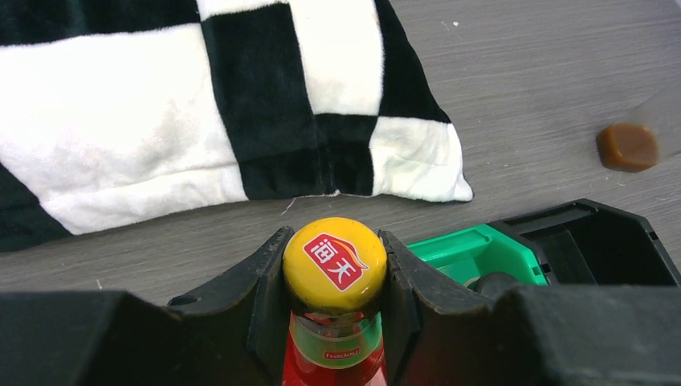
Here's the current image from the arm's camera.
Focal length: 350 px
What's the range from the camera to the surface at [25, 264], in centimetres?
Approx. 31.4 centimetres.

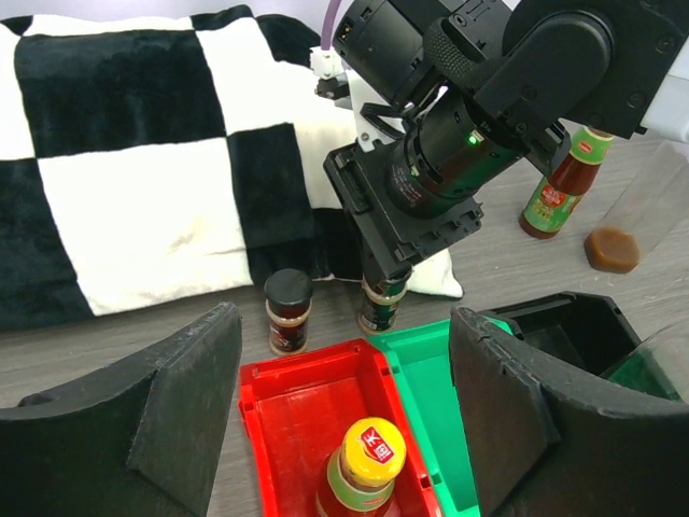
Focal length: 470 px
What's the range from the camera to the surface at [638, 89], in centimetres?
Approx. 18.2 centimetres.

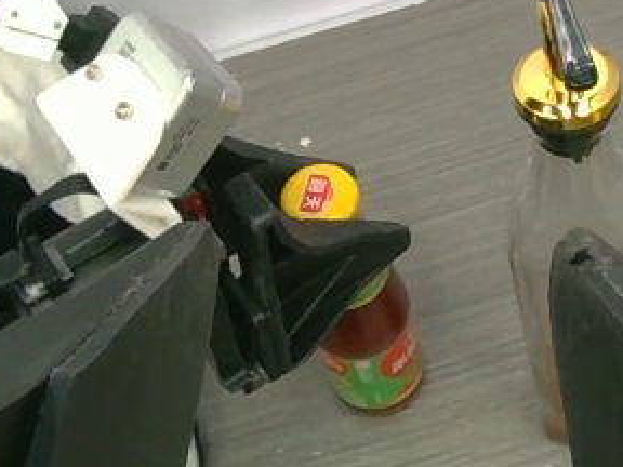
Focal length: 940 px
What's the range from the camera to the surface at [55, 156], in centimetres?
Approx. 60.5 centimetres.

